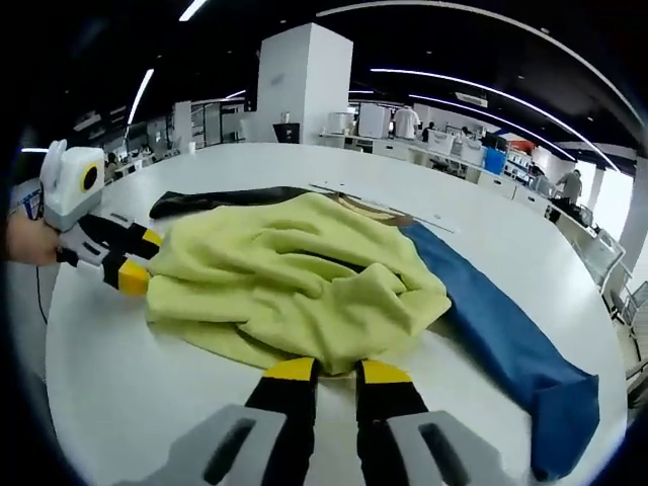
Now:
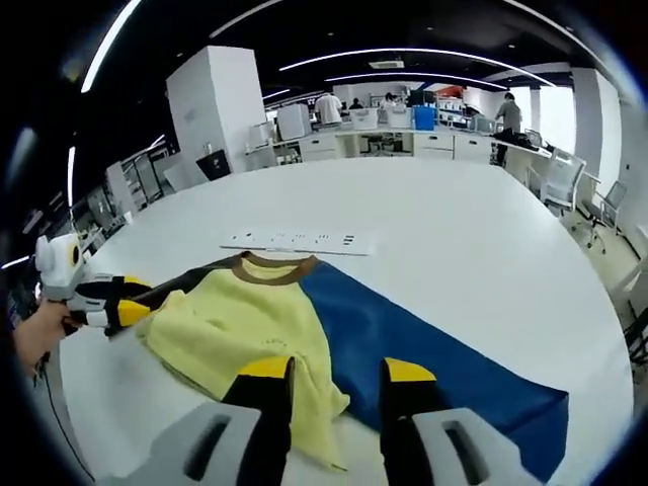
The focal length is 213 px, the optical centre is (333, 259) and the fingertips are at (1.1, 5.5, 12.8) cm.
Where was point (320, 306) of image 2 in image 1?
[420, 247]
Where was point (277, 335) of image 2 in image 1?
[379, 255]
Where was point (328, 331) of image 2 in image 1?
[428, 264]
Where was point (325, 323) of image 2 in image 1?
[425, 259]
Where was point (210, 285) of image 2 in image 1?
[308, 202]
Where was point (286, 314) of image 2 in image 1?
[389, 242]
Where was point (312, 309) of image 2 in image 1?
[413, 246]
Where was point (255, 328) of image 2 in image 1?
[357, 244]
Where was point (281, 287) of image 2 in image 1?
[383, 224]
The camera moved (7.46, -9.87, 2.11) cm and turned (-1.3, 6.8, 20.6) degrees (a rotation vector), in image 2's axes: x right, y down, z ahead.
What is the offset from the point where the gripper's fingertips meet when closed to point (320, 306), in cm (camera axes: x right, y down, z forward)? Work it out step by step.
Match in image 1: (420, 247)
Lens distortion: small
Without the rotation = (420, 247) rotated by (1.3, -6.8, -20.6) degrees = (382, 218)
Shift in y = 218 - 306 = -88 px
Pixels from centre = 218 - 259 = -41 px
Depth = (focal length * move down - pixels from centre * move ahead) / shift = (213 * (-9.87) - (-41) * 2.11) / (-88) = (-2102.31 - (-86.51)) / (-88) = -2015.8 / (-88) = 22.9 cm
Right of the camera = (x - centre x) * depth / focal length = (320 - 333) * 22.9 / 213 = -1.4 cm
Down from the camera = (y - centre y) * depth / focal length = (306 - 259) * 22.9 / 213 = 5.1 cm
From the fingertips = (right, down, depth) - fingertips = (-1.4, 5.1, 22.9) - (1.1, 5.5, 12.8) = (-2.5, -0.4, 10.1) cm
Between the fingers? no
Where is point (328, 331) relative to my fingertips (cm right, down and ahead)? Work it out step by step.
Match in image 1: (428, 264)
Lens distortion: small
Without the rotation = (428, 264) rotated by (1.3, -6.8, -20.6) degrees = (395, 231)
Shift in y = 231 - 331 = -100 px
Pixels from centre = 231 - 259 = -28 px
Depth = (focal length * move down - pixels from centre * move ahead) / shift = (213 * (-9.87) - (-28) * 2.11) / (-100) = (-2102.31 - (-59.08)) / (-100) = -2043.23 / (-100) = 20.4 cm
Right of the camera ~ -0.5 cm
Down from the camera ~ 7.2 cm
From the fingertips = (right, down, depth) - fingertips = (-0.5, 7.2, 20.4) - (1.1, 5.5, 12.8) = (-1.6, 1.7, 7.6) cm
Between the fingers? no
